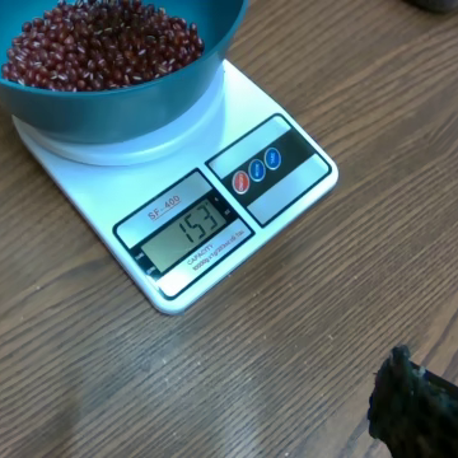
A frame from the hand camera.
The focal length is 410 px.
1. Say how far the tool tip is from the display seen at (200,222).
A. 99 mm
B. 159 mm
B
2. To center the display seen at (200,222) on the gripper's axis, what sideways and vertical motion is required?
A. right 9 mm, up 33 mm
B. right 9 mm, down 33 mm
B
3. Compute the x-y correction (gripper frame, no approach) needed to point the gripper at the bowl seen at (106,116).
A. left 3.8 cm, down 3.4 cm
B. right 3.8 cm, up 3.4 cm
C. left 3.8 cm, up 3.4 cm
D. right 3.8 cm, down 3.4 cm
C
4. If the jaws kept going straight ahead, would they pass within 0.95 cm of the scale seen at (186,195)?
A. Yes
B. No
B
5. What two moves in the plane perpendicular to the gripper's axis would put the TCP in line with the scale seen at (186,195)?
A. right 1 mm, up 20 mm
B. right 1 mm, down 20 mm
B
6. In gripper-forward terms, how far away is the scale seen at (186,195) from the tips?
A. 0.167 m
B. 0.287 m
A
